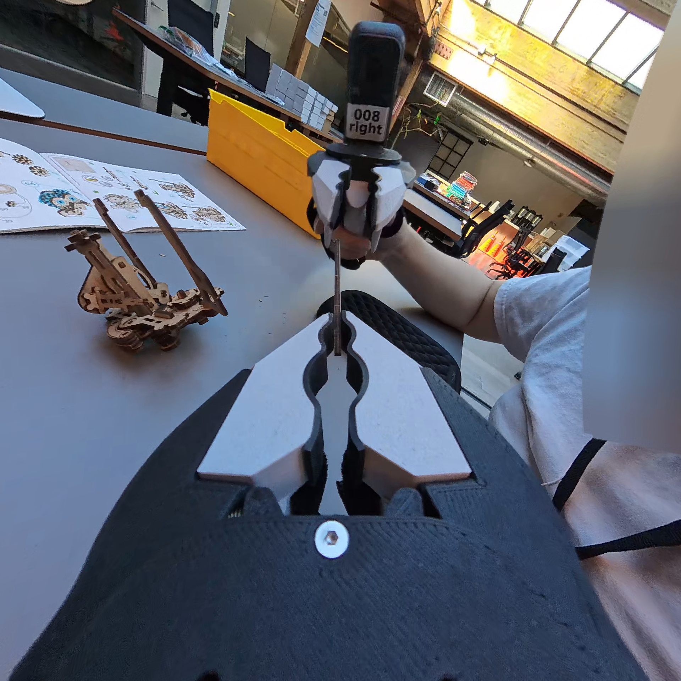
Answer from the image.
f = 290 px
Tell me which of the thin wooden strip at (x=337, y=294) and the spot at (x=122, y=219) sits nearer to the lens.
thin wooden strip at (x=337, y=294)

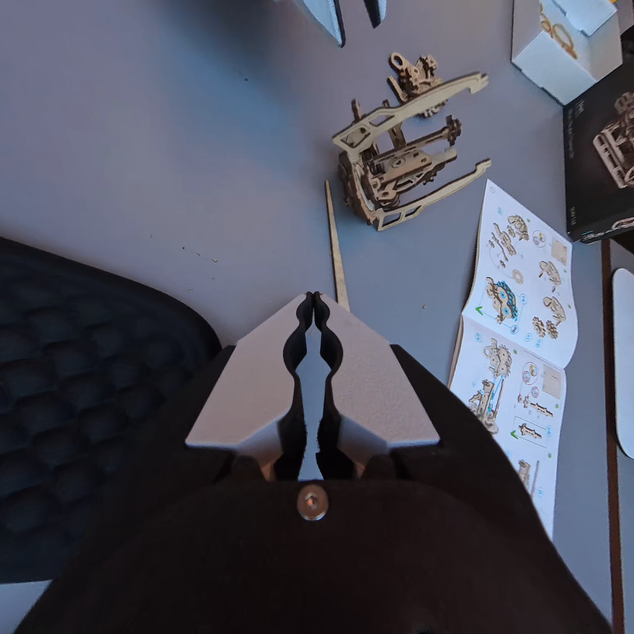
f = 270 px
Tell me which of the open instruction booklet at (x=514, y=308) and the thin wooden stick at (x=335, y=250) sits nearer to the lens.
thin wooden stick

